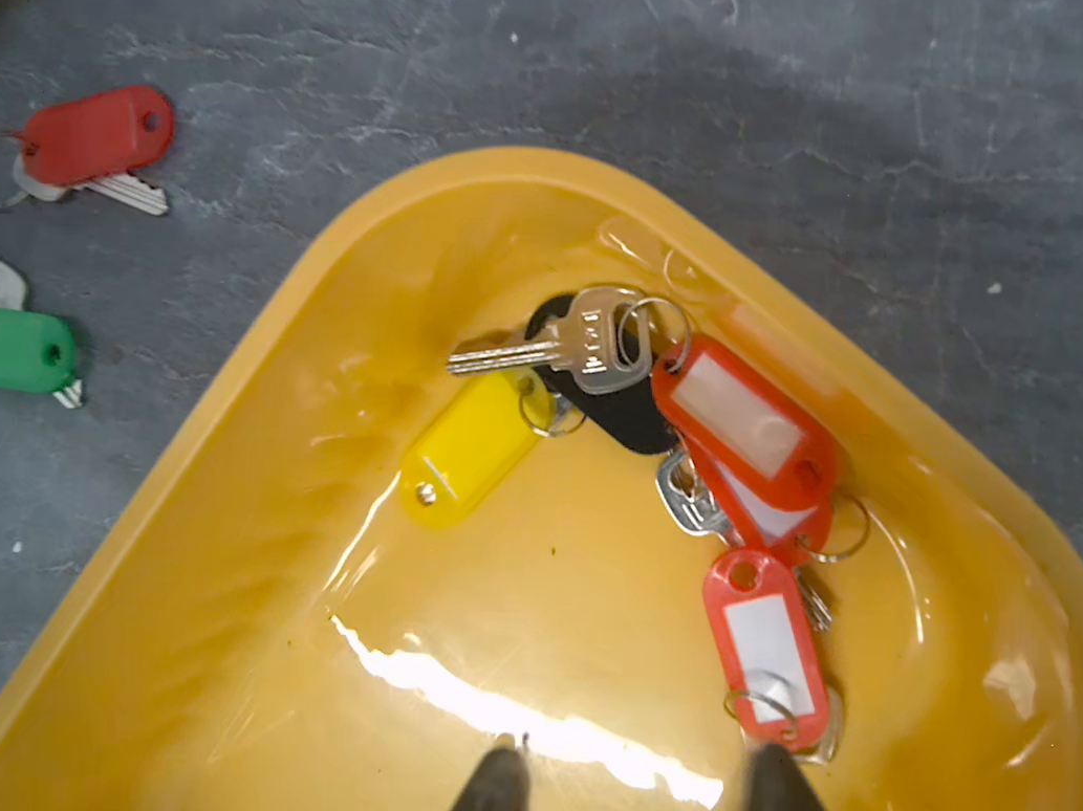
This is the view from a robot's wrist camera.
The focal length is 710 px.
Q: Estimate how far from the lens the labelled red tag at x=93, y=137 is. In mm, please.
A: About 208 mm.
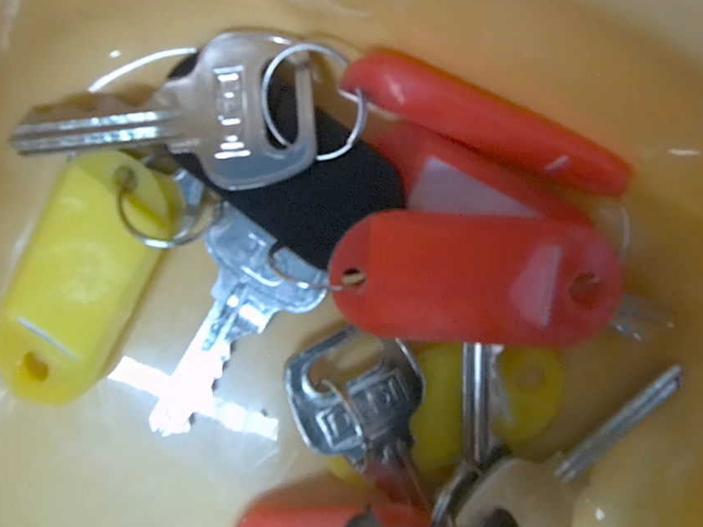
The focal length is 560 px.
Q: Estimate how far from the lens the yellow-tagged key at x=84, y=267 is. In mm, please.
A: About 99 mm.
